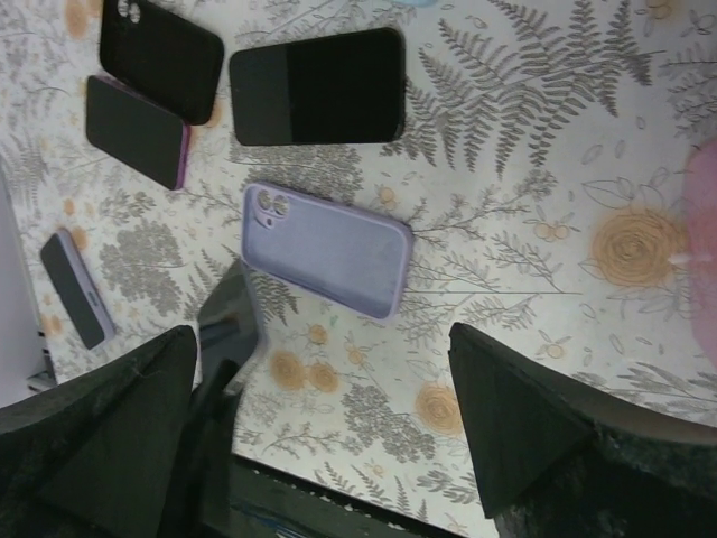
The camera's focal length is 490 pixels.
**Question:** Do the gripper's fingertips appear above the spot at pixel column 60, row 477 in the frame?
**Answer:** Yes

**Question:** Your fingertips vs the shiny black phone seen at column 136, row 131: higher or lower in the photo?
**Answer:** Lower

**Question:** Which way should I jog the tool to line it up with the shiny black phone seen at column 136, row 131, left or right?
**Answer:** Left

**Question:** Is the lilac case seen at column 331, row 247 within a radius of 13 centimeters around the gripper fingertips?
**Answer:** No

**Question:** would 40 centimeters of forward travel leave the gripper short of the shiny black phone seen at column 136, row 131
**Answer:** No

